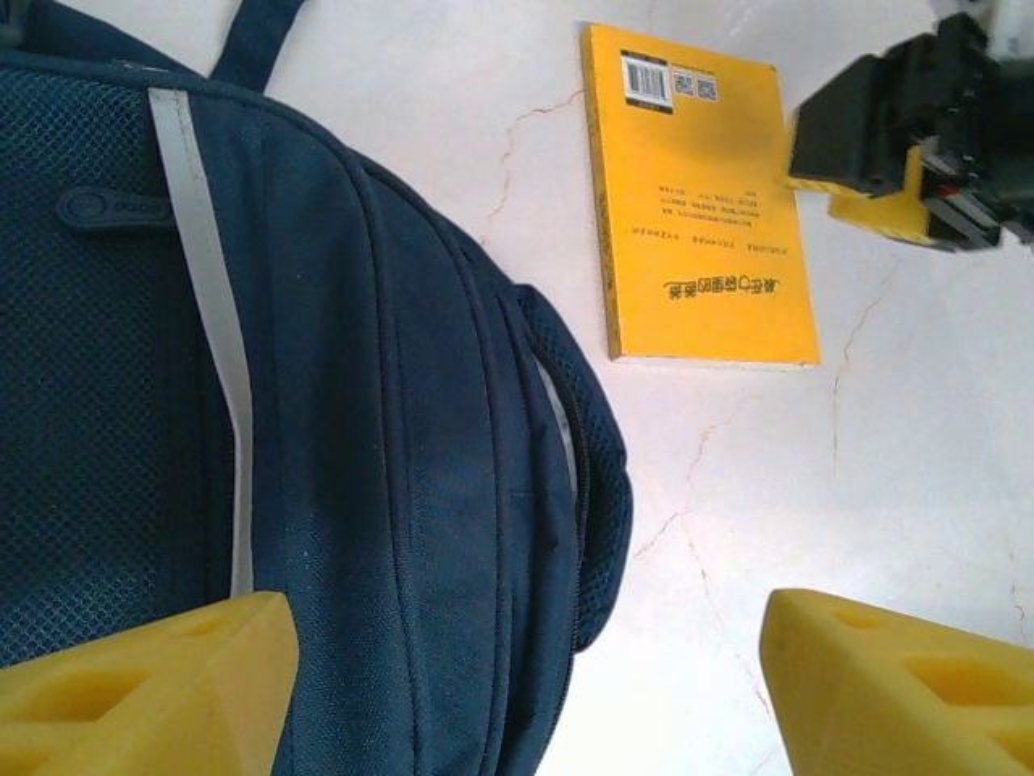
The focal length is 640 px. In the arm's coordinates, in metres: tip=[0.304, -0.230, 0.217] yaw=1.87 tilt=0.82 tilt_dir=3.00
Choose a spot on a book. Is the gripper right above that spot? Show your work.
Book: pixel (695, 194)
Where the gripper would land: (401, 600)
Gap right in the image ~ 0.193 m
Gap up in the image ~ 0.222 m
Image right, in the arm's axes = (cos(yaw), sin(yaw)) = (cos(1.87), sin(1.87)) = (-0.295, 0.956)
Image up, in the arm's axes = (-sin(yaw), cos(yaw)) = (-0.956, -0.295)
Move = gap right * image right + gap up * image up = 0.193 * (-0.295, 0.956) + 0.222 * (-0.956, -0.295) = (-0.269, 0.119) m
New position = tip + move = (0.304, -0.230) + (-0.269, 0.119) = (0.035, -0.111) m
Distance to move = sqrt((-0.269)**2 + 0.119**2) = 0.294 m
Lined up (within 0.02 m)? 0.294 >= 0.02, so no
